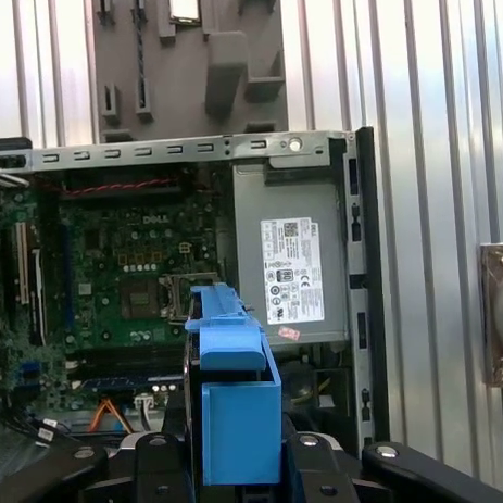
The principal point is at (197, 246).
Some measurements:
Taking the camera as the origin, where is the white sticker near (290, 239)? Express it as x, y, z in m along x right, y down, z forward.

[0.069, -0.006, 0.321]

